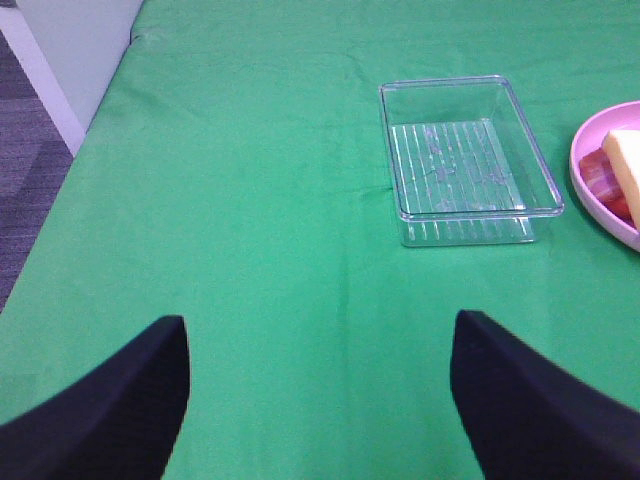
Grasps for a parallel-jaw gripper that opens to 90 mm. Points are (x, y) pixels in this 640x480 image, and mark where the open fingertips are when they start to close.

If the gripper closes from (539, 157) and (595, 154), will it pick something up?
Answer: No

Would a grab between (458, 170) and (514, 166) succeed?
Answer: No

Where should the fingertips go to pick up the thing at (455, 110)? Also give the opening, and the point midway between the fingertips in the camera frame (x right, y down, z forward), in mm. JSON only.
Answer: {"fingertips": [[491, 156], [548, 156]], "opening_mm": 53, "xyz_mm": [196, -60, 483]}

